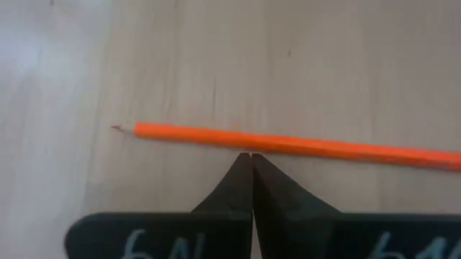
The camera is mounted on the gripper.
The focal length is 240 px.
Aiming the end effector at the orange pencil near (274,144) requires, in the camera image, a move up.
